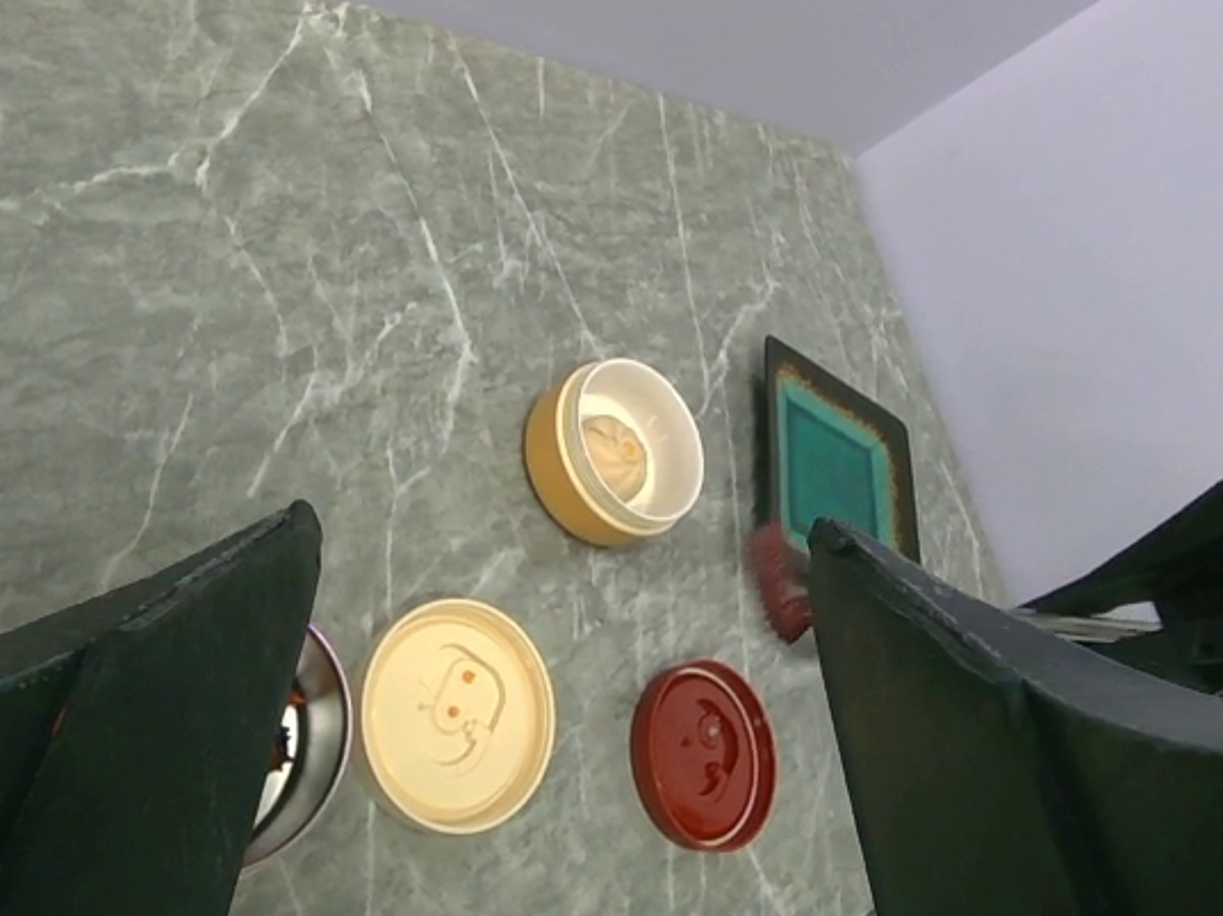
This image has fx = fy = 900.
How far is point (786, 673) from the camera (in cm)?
66.9
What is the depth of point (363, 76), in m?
0.59
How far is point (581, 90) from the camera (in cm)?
75.3
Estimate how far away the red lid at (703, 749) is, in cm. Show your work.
Actual size ~ 11.6 cm
Edge pixels: (703, 659), (703, 851)
Size in the image = 851 - 659 = 192 px
Depth = focal length * actual size / size in the image = 900 * 11.6 / 192 = 54.4 cm
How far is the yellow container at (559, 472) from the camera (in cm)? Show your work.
Actual size ~ 11.3 cm
Edge pixels: (565, 380), (665, 530)
Size in the image = sqrt((665 - 565)**2 + (530 - 380)**2) = 180 px
Depth = focal length * actual size / size in the image = 900 * 11.3 / 180 = 56.5 cm
